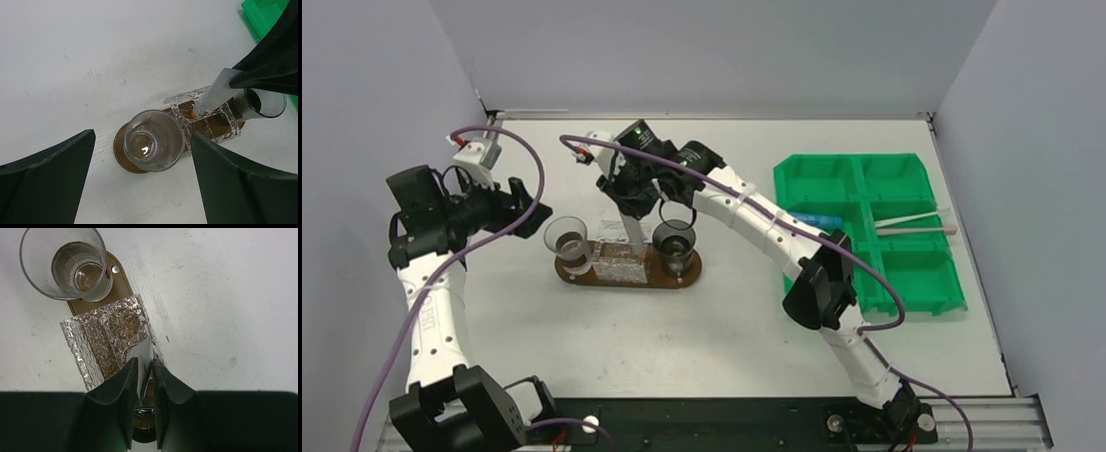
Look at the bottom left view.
distance camera to the point at (117, 282):
286 millimeters.
proximity winner the point at (203, 240) vs the flat white tube at pixel (142, 363):
The flat white tube at pixel (142, 363).
which farther the point at (99, 319) or the point at (128, 238):
The point at (128, 238).
the point at (36, 421) z-depth:
30 millimeters.
the point at (105, 264) distance from lens:
182 millimeters.
